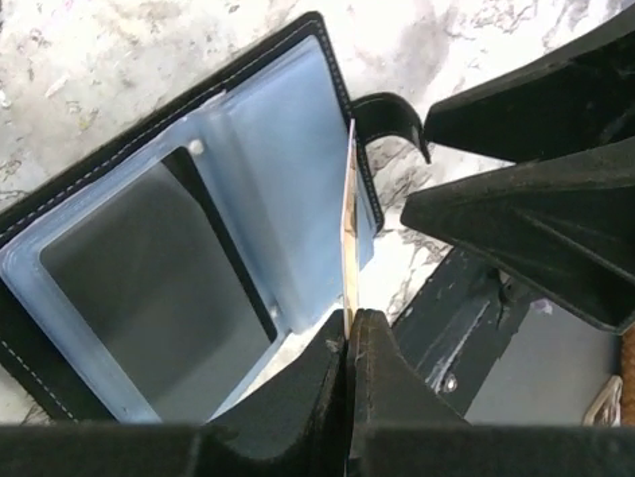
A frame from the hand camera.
the point at (324, 127) or the point at (155, 351) in front = point at (155, 351)
the point at (632, 66) ↔ the point at (155, 351) distance (centimetres) = 18
Euclidean distance the point at (324, 127) to the point at (302, 165) (centimetres) = 2
distance between the point at (28, 325) and the point at (550, 70) (centimetres) = 17
closest between the point at (28, 325) and the point at (550, 70) = point at (28, 325)
additional distance the point at (302, 165) beyond the point at (4, 371) (centimetres) = 6
the point at (632, 66) depth estimate (centimetres) = 18
